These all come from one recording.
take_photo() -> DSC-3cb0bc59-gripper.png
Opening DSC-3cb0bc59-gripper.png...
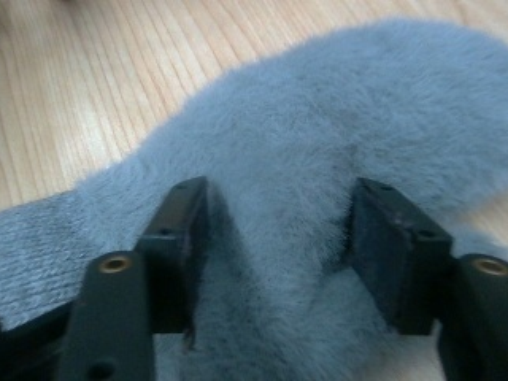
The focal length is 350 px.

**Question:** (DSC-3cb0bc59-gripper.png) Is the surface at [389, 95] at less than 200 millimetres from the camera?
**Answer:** Yes.

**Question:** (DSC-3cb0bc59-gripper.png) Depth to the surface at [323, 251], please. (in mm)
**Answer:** 89

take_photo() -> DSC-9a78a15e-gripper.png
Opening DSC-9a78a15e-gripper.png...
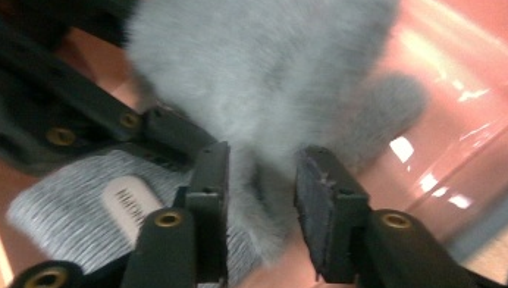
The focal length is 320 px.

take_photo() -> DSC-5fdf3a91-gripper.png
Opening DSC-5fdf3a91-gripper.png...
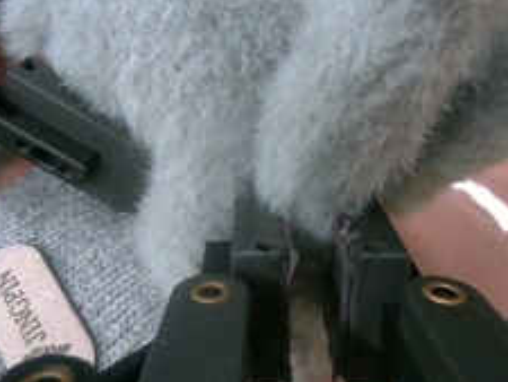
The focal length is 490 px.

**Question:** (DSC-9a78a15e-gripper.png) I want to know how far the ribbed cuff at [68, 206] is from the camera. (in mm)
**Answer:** 132

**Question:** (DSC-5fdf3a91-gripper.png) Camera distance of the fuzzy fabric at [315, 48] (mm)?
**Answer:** 77

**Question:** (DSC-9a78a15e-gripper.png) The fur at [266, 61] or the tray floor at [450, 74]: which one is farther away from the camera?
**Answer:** tray floor

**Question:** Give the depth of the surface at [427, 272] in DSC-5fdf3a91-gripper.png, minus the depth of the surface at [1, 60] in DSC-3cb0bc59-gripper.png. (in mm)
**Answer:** 47

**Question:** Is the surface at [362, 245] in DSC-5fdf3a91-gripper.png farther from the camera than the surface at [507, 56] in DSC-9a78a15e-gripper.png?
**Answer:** No.

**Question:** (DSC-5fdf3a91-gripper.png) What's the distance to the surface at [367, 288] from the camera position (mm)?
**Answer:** 75

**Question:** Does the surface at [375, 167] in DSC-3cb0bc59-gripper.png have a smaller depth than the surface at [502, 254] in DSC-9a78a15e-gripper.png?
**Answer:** Yes.

